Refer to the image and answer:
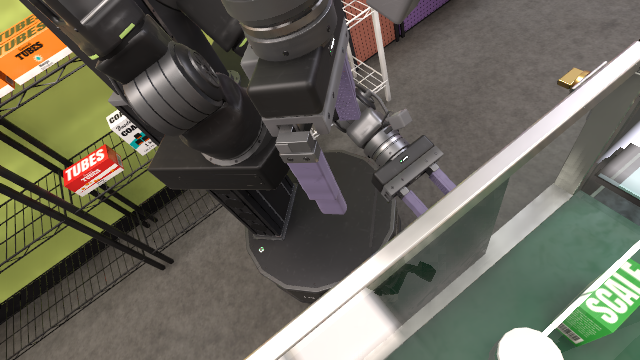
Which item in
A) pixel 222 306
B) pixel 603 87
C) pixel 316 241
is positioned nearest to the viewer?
pixel 603 87

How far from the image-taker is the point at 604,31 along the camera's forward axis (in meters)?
1.638

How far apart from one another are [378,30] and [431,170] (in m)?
1.099

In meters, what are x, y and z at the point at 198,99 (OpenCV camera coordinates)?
(-0.167, -0.111, 0.463)

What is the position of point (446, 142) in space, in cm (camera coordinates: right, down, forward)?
(58.5, -17.4, 155.4)

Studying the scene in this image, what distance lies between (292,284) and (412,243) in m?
0.845

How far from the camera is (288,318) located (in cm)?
132.4

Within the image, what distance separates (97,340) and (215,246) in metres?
0.653

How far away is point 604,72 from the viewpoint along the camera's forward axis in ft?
1.321

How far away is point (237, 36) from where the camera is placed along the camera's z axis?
457mm

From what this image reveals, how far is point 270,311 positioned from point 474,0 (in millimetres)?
2096

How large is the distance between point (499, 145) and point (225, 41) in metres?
1.360

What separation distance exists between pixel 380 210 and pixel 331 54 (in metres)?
0.986

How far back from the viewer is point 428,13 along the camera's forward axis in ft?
6.729

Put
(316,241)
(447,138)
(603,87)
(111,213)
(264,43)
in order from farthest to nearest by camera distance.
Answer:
(111,213), (447,138), (316,241), (603,87), (264,43)

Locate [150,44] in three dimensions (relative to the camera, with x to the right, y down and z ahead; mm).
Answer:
(-215, -172, 425)

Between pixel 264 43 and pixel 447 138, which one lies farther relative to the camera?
pixel 447 138

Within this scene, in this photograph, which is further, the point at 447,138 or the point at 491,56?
the point at 491,56

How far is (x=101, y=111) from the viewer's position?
137.6 centimetres

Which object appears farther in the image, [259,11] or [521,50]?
[521,50]

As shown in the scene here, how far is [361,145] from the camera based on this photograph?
568mm

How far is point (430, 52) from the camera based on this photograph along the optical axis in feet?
6.248

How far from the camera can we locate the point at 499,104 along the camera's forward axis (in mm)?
1583
